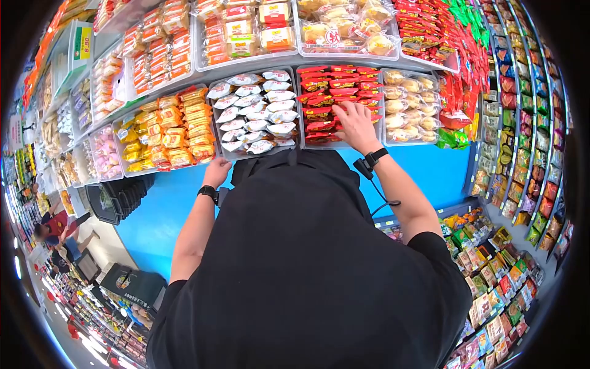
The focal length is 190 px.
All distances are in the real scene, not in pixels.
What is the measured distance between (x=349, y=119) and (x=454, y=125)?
542mm

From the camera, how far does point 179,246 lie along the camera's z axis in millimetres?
369

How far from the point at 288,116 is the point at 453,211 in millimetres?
2490

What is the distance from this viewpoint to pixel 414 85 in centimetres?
53.0

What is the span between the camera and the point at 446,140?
0.59m

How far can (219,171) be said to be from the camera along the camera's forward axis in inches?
23.09

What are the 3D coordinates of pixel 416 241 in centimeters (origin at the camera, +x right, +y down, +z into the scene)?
(24.8, 12.8, 29.5)

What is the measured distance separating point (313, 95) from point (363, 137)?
0.678 feet

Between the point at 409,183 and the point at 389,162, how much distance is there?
0.278 ft

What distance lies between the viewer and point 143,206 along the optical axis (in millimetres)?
1785

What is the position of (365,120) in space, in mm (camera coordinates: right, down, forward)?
(217, -163, 497)

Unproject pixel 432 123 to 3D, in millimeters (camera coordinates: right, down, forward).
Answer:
(573, -217, 581)

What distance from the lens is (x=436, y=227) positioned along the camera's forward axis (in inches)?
12.18

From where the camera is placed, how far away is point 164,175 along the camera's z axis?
1611 millimetres

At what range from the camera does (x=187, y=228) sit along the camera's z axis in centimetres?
40.9

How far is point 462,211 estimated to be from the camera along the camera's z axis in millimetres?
1685
